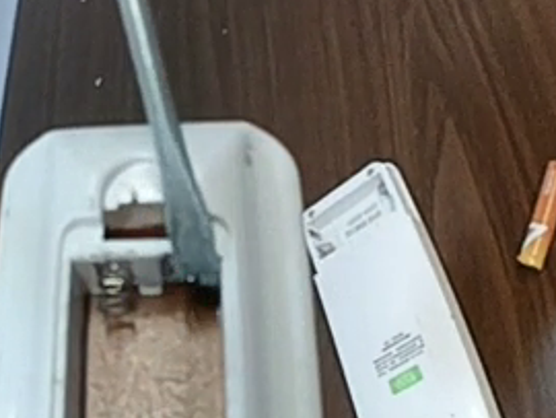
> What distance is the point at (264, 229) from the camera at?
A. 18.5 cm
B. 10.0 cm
B
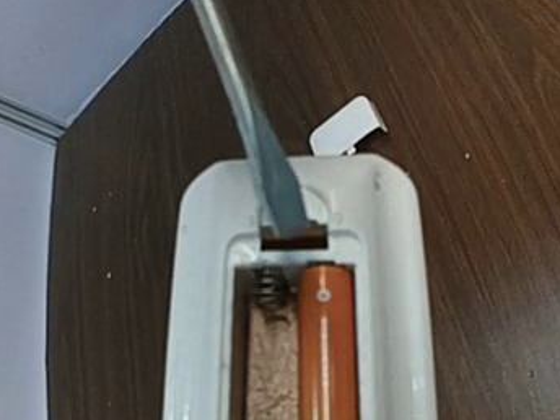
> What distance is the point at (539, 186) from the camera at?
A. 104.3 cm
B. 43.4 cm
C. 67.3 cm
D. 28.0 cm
D
